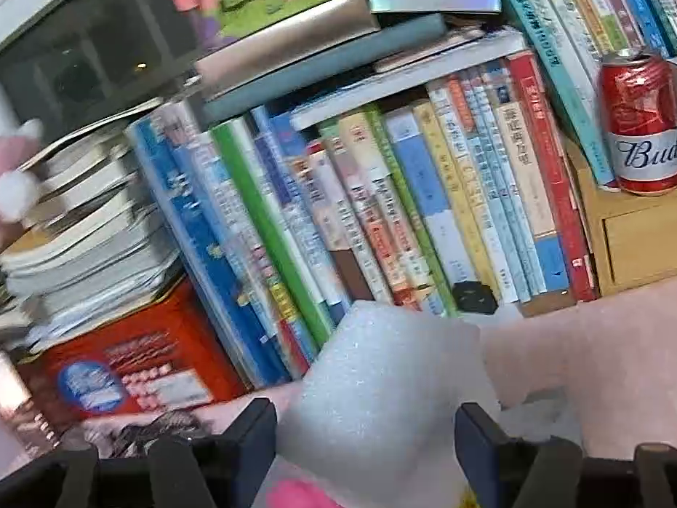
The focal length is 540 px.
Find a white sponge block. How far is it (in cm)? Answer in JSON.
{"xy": [369, 426], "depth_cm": 12.5}
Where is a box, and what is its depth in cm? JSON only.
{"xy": [158, 357], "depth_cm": 52.0}
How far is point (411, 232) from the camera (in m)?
0.487
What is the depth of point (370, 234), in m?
0.493
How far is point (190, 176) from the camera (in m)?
0.443
